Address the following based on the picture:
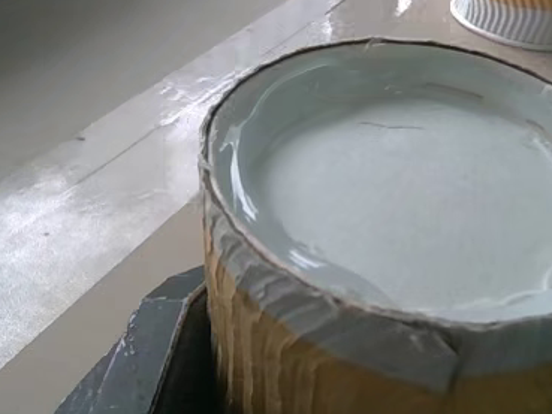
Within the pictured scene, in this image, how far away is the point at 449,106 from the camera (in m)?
0.084

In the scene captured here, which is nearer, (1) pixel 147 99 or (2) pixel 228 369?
(2) pixel 228 369

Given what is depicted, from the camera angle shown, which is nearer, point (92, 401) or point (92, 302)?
point (92, 401)

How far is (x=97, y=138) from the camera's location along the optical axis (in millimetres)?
214

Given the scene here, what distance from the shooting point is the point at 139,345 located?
0.233 feet

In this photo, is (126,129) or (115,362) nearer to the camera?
(115,362)

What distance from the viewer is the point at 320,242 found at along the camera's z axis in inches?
2.50

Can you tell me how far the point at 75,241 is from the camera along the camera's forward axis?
17.2 centimetres

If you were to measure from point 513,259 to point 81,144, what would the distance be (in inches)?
6.96

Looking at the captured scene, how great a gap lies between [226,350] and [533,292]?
0.034 meters

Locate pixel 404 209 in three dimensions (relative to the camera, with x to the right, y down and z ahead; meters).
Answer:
(0.015, 0.000, 0.069)

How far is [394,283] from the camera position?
0.195ft

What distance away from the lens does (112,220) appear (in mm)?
179

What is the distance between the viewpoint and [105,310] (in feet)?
0.497

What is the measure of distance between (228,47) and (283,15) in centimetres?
4.4

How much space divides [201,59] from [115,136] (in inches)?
2.69

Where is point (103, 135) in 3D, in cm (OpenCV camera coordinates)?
(-6.0, -2.5, 21.6)

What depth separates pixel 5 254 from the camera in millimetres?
168

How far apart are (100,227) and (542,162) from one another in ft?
0.435

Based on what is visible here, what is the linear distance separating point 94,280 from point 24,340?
0.023 m

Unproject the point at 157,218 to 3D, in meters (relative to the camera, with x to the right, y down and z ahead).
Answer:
(-0.035, 0.004, 0.181)

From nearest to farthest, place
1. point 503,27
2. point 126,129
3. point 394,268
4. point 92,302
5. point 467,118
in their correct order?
point 394,268 < point 467,118 < point 92,302 < point 126,129 < point 503,27

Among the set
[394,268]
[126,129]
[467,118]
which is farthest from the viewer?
[126,129]
